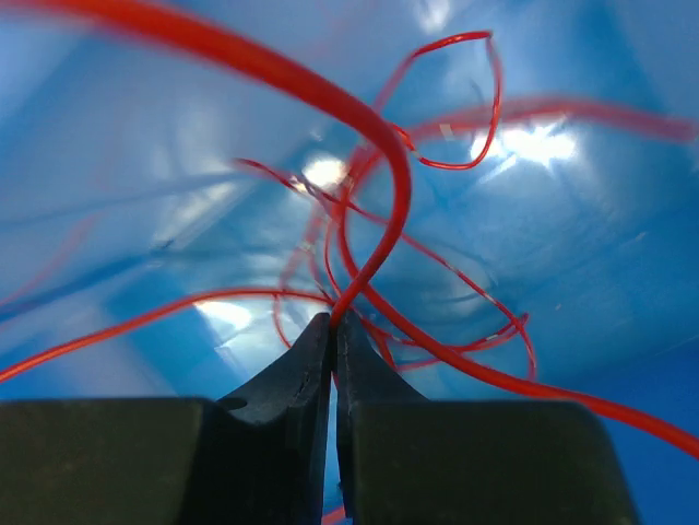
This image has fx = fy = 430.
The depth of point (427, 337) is 6.5 inches.
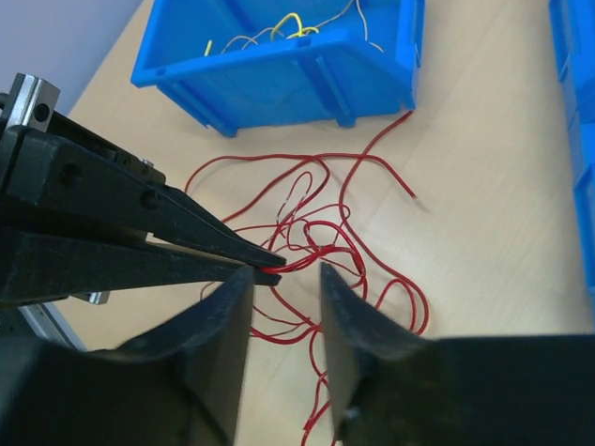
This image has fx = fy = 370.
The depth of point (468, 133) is 11.9 inches.
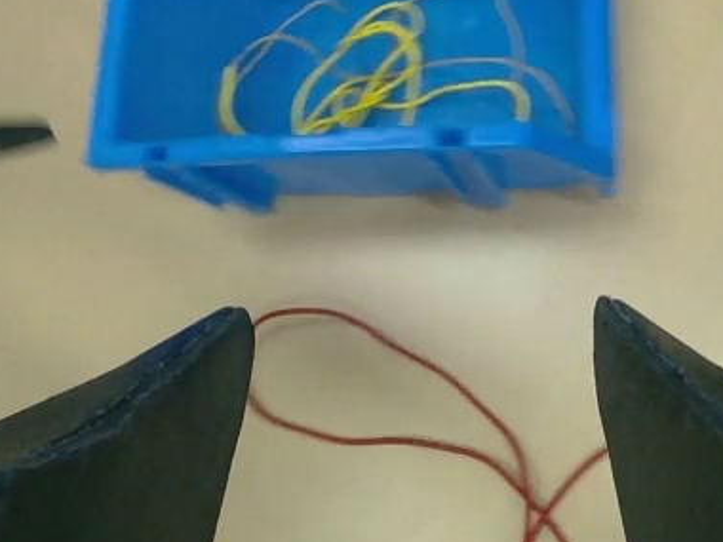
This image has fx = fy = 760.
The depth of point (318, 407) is 16.4 inches.
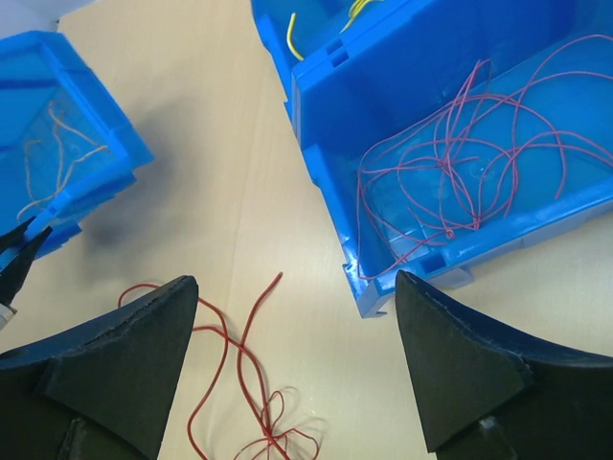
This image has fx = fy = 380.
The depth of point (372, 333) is 12.1 inches.
